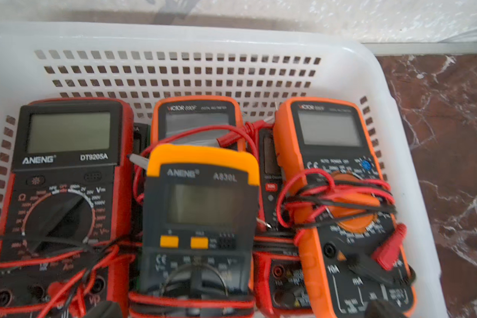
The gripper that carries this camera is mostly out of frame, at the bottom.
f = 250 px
Check the distance from my fingertips to the orange VICTOR meter at pixel <345, 211>. Report lengths in centimeters. Don't use digits. Answer: Twelve centimetres.
What lateral offset separates the white perforated basket at pixel <156, 34> from the gripper's fingertips (centimeters)? Don't use digits. Answer: Left: seven centimetres.
How far does the hand have to reach forward to get level with the white perforated basket at pixel <156, 34> (centimeters)? Don't use digits. Answer: Seventeen centimetres.
In the wrist camera image, does the gripper need to move up or down to point straight at the white perforated basket at pixel <156, 34>? Answer: Up.
